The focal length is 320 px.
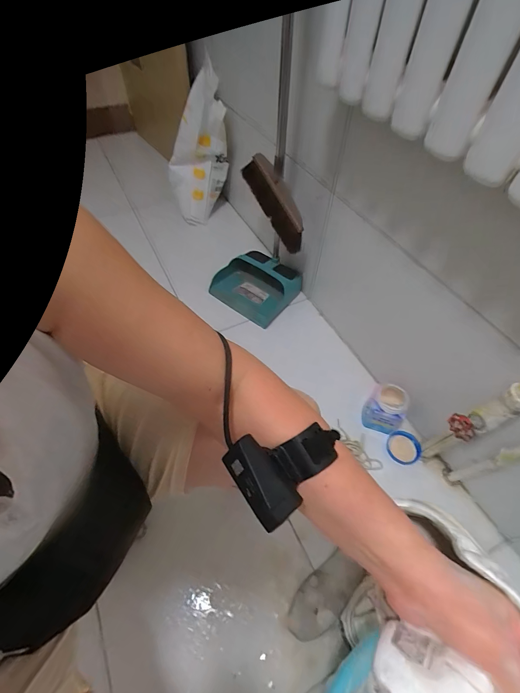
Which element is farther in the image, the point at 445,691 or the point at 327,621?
the point at 327,621

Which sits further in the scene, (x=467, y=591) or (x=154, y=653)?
(x=154, y=653)

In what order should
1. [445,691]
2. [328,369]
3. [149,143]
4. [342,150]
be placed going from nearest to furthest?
[445,691], [342,150], [328,369], [149,143]

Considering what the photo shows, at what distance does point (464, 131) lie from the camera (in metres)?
0.521

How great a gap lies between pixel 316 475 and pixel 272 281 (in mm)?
826

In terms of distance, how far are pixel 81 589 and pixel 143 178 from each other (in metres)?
1.513

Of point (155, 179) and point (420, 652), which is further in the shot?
point (155, 179)

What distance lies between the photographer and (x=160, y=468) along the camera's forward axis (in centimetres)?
40.6

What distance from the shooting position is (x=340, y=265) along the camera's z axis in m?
0.853

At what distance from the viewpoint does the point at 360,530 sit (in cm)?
25.6

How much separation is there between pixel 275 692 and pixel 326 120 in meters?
1.016

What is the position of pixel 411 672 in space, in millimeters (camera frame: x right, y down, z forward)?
(102, 219, 215)

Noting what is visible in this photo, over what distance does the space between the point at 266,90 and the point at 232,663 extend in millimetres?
1102

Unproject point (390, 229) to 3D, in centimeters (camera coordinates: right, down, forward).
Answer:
(25.4, -22.9, 62.6)

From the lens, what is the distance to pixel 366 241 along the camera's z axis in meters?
0.718

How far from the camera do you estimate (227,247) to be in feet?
4.532

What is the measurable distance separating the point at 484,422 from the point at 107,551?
619 mm

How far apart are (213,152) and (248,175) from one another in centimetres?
25.2

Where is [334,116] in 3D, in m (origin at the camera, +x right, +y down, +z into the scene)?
(0.130, -0.401, 0.560)

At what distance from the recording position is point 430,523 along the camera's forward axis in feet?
0.996

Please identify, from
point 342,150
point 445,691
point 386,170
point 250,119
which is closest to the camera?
point 445,691

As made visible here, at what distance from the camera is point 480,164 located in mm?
488

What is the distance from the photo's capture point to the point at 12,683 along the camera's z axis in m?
0.299
